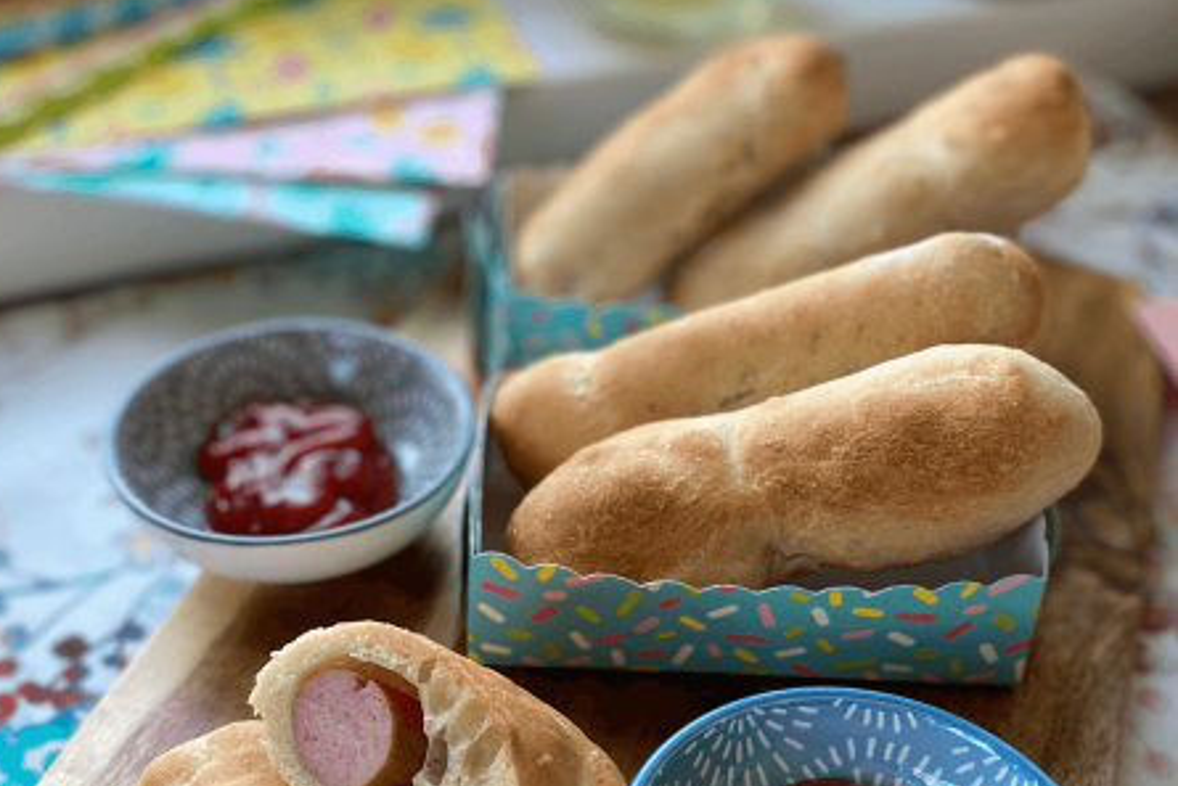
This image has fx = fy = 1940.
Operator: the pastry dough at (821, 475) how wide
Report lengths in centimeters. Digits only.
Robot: 3.8
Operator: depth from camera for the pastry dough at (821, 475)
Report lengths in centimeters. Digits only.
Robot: 41.1
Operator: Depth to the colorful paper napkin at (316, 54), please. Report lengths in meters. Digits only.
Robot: 0.614
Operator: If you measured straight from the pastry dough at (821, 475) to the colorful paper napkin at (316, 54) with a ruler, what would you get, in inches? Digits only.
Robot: 10.9
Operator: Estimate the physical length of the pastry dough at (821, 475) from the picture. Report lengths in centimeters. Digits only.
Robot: 12.8
